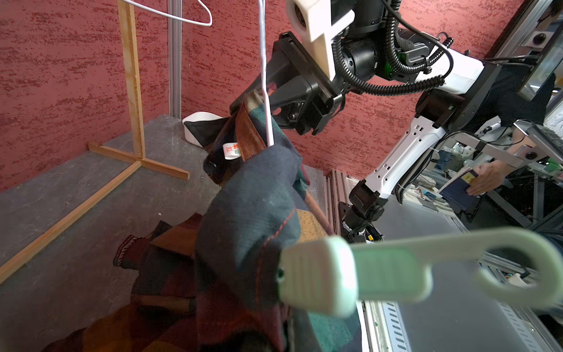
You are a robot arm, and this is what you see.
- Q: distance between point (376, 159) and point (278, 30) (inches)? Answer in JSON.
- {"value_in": 23.4}
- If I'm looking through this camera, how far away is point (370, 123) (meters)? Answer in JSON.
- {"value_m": 0.762}
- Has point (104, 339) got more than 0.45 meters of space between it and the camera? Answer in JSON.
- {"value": false}
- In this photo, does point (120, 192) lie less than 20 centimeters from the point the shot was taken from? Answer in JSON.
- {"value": false}
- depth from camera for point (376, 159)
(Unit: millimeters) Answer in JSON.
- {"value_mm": 829}
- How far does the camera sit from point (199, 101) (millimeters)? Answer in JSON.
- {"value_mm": 839}
